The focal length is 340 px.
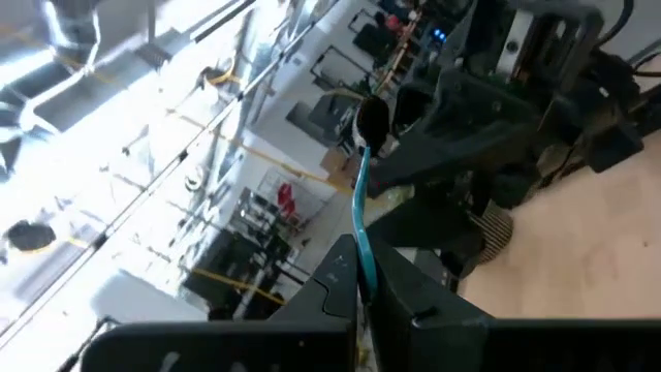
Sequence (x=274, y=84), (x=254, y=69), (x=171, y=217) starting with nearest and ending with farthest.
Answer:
(x=171, y=217)
(x=254, y=69)
(x=274, y=84)

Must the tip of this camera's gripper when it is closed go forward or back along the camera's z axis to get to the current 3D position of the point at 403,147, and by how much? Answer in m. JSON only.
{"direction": "forward", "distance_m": 0.069}

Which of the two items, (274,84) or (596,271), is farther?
(274,84)

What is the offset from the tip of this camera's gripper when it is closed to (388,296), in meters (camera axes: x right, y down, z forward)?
(0.002, 0.004, -0.037)

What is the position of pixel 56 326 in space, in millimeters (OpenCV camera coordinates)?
(-2822, 1387, 3369)

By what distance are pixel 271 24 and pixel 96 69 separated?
2297 mm

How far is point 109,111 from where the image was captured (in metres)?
2.965

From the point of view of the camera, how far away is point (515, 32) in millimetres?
167

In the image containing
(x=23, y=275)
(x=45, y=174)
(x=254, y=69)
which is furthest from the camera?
(x=254, y=69)

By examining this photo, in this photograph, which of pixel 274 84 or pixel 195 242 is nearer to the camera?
pixel 195 242

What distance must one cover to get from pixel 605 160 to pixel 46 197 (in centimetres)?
387.2

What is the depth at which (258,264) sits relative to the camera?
3.125m

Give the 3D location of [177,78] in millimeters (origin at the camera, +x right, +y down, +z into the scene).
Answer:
(-1663, -1185, 3535)

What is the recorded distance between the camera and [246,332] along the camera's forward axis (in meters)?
0.035

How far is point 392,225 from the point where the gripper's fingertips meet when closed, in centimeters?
9.8

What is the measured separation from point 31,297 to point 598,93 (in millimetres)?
4545

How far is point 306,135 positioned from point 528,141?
4993 millimetres

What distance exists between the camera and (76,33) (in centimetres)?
238.4

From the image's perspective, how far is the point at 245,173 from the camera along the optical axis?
193.23 inches

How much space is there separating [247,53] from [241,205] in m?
2.064

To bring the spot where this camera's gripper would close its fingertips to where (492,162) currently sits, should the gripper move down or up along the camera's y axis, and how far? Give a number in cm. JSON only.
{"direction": "up", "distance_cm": 3.3}

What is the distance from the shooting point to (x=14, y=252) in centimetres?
305.3

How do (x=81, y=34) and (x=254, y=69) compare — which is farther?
(x=254, y=69)

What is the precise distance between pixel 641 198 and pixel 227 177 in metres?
4.768

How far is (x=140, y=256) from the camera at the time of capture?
3.976 metres

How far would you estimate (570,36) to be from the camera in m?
0.157

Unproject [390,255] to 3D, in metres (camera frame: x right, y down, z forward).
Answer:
(0.014, 0.016, 0.083)
